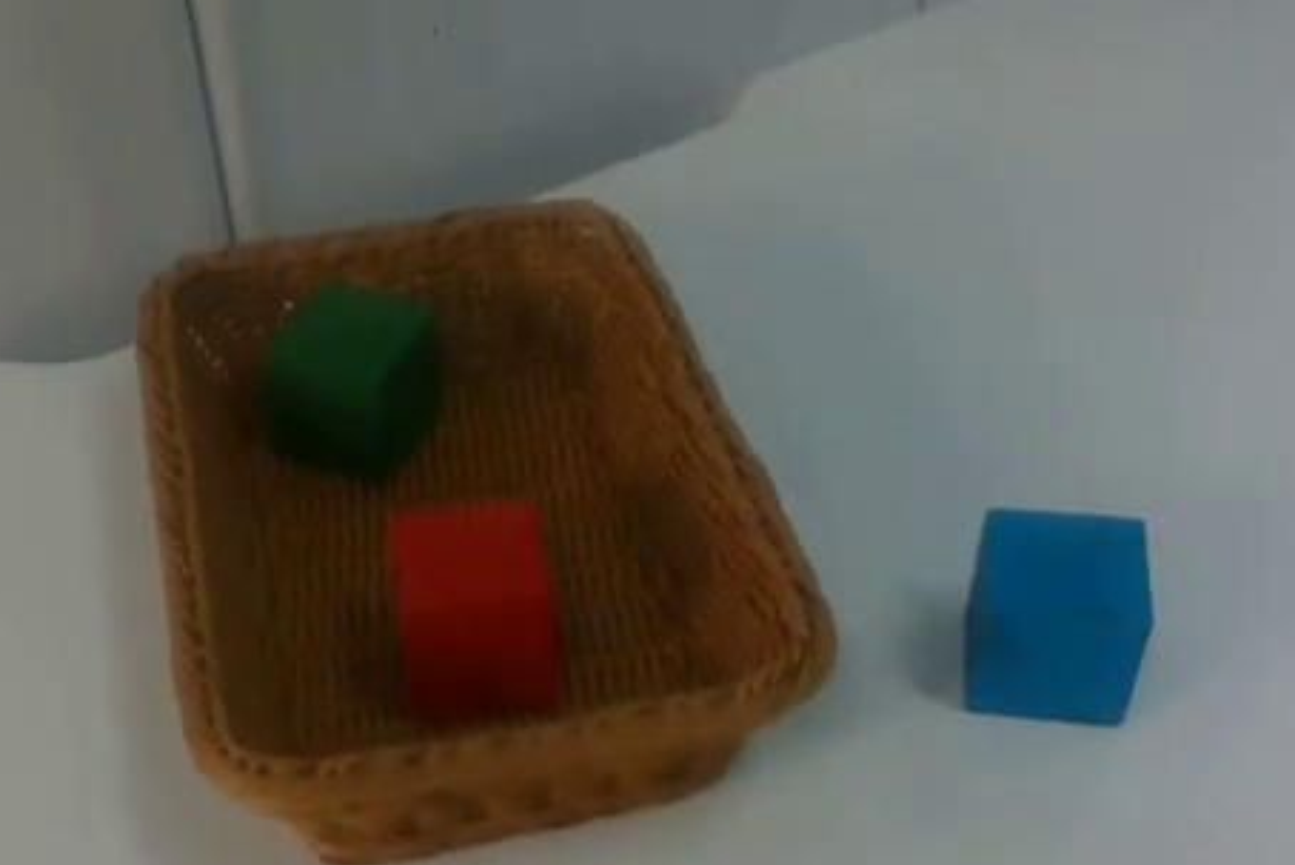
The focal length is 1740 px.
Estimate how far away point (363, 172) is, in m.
0.803
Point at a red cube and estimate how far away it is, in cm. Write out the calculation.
Pixel: (472, 572)
Edge pixels: (466, 506), (486, 716)
Span in the image = √((486 - 466)² + (716 - 506)²) = 211 px
Actual span ≈ 6.9 cm
Distance from the camera = focal length · actual span / span in the image = 1740 · 6.9 / 211 = 56.9 cm
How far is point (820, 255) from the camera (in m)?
0.778
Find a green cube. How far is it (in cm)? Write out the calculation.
Pixel: (352, 363)
Edge pixels: (329, 468), (373, 291)
Span in the image = √((373 - 329)² + (468 - 291)²) = 182 px
Actual span ≈ 6.8 cm
Distance from the camera = focal length · actual span / span in the image = 1740 · 6.8 / 182 = 65.0 cm
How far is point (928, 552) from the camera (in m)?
0.637
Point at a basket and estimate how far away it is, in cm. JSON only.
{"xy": [586, 409], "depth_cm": 68.5}
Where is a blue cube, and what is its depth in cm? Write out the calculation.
Pixel: (1062, 595)
Edge pixels: (1050, 717), (1068, 515)
Span in the image = √((1068 - 1050)² + (717 - 515)²) = 203 px
Actual span ≈ 6.6 cm
Distance from the camera = focal length · actual span / span in the image = 1740 · 6.6 / 203 = 56.6 cm
